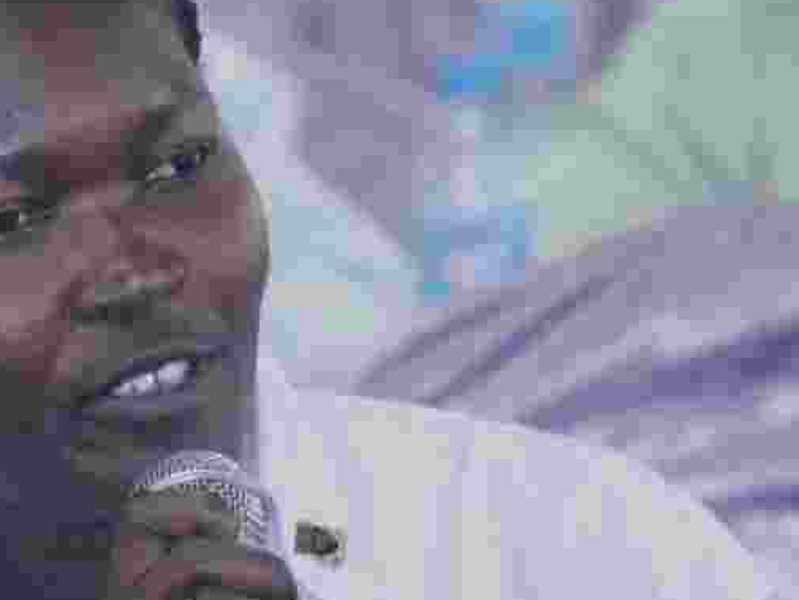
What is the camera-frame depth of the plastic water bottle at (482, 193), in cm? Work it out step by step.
Edges: (475, 53), (475, 287)
True size parallel to the image plane ≈ 29.6 cm
Size in the image = 287 - 53 = 234 px
Focal length ≈ 6740 px
Distance from the camera = focal length * true size / size in the image = 6740 * 29.6 / 234 = 852.6 cm
